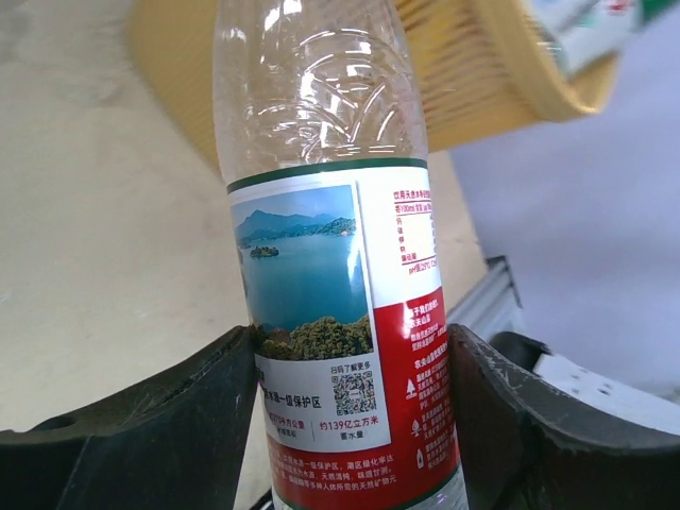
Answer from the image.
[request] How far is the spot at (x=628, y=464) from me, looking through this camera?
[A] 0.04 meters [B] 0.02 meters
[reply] [A]
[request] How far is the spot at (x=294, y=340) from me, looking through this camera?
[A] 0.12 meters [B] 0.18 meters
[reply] [A]
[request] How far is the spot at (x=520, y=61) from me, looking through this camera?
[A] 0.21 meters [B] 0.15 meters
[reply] [A]
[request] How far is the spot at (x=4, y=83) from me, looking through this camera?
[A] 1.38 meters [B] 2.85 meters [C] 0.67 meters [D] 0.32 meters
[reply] [D]
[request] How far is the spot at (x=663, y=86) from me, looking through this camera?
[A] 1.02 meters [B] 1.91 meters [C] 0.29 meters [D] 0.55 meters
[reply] [D]
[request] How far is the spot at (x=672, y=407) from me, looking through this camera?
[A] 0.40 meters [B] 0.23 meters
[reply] [A]
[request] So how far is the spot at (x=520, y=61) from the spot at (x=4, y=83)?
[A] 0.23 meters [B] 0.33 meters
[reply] [B]
